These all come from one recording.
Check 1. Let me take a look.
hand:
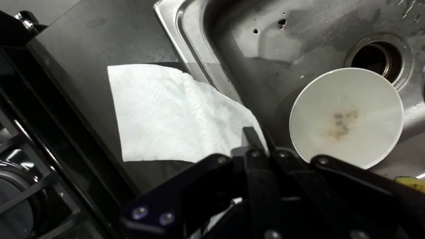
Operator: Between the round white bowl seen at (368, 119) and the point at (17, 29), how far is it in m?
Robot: 0.583 m
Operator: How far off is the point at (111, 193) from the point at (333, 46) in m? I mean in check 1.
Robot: 0.447 m
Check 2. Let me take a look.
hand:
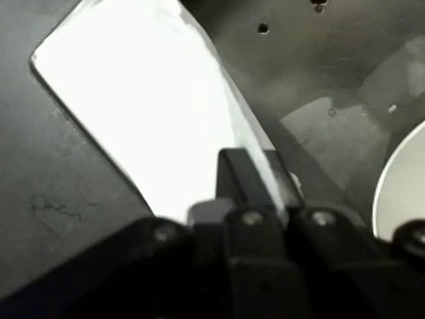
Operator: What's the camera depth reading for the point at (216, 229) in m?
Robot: 0.134 m
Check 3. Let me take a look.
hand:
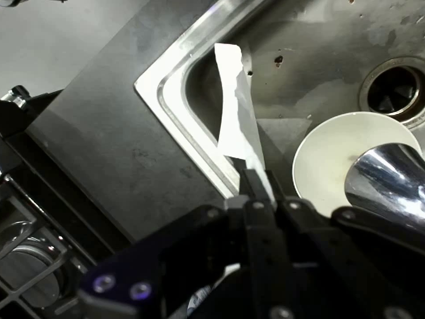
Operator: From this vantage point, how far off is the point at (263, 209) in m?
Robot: 0.126 m
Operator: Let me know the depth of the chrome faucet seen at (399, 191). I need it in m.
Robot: 0.240 m
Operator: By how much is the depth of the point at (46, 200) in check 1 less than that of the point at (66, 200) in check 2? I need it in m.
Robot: 0.083 m
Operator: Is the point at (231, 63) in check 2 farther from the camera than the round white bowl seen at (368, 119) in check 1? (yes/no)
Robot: yes
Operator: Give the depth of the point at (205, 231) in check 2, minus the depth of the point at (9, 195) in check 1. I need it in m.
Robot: -0.186 m
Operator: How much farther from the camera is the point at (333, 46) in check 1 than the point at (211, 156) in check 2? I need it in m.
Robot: 0.255 m
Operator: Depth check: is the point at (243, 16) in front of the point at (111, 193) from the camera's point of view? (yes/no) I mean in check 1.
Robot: no
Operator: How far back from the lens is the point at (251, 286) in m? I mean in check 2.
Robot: 0.100 m
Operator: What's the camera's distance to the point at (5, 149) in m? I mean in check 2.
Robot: 0.409 m
